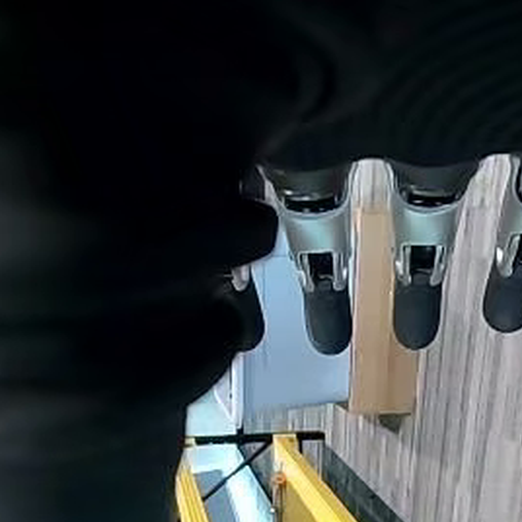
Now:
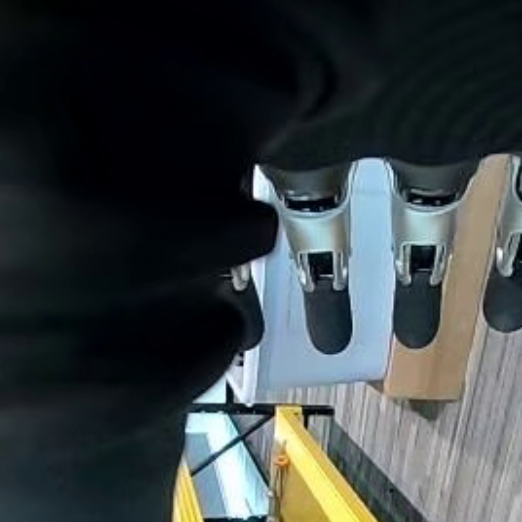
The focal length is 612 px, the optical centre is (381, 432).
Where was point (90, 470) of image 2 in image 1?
on the gripper
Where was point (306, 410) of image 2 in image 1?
[300, 436]
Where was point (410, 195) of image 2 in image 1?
on the gripper
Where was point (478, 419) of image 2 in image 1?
[427, 427]
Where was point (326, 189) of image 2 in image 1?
on the gripper
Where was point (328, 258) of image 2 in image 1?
on the gripper
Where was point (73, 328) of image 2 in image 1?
on the gripper
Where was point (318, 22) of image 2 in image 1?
on the gripper
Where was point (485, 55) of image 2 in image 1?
on the gripper
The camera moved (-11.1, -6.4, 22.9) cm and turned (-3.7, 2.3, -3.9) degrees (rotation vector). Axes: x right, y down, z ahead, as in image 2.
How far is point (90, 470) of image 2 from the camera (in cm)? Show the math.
Same point in image 1: it moves with the camera, so can't triangulate
Depth by eye ≈ 5.6 cm
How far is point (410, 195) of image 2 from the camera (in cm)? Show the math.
Same point in image 1: it moves with the camera, so can't triangulate
Depth by eye ≈ 14.1 cm
